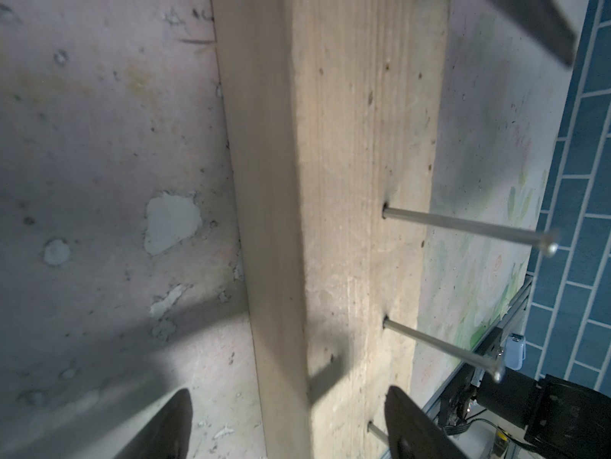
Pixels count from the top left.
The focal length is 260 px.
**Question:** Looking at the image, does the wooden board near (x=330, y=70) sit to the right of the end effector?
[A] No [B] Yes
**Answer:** [B] Yes

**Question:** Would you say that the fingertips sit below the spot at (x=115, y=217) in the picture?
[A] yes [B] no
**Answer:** [A] yes

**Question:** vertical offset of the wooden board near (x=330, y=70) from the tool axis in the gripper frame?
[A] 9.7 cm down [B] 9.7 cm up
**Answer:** [B] 9.7 cm up

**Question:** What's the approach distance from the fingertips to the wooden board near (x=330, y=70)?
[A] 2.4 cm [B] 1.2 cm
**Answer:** [A] 2.4 cm

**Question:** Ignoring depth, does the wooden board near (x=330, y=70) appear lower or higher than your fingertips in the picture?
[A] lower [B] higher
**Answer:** [B] higher

